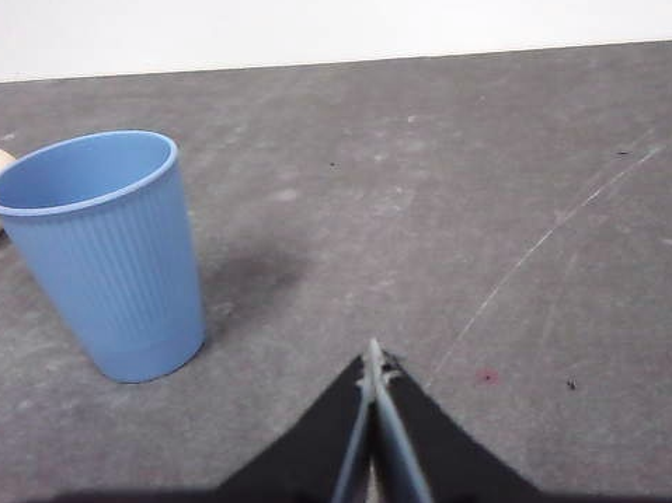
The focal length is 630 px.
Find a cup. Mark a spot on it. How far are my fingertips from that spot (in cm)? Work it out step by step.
Where the fingertips would meet: at (373, 370), depth ≈ 13.4 cm
Cup: at (90, 208), depth ≈ 25.3 cm
Ahead = object depth − fingertip depth = 25.3 − 13.4 = 11.9 cm
Right of the fingertips ≈ -11.3 cm
Down from the fingertips ≈ -4.2 cm
Straight-line distance = √(ahead² + right² + down²) = √(11.9² + (-11.3)² + (-4.2)²) = 16.9 cm
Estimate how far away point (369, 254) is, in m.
0.392
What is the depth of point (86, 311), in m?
0.278
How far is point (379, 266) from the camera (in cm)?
37.9
